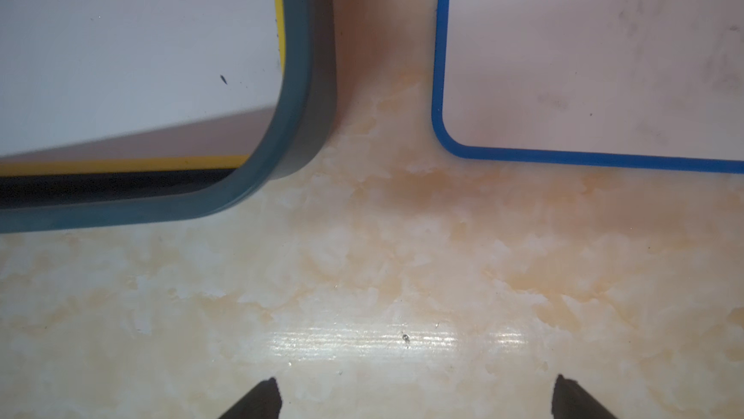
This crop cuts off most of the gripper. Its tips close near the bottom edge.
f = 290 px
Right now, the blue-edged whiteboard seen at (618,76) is 7 in from the gripper tips.
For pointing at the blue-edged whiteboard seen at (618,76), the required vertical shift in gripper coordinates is up.
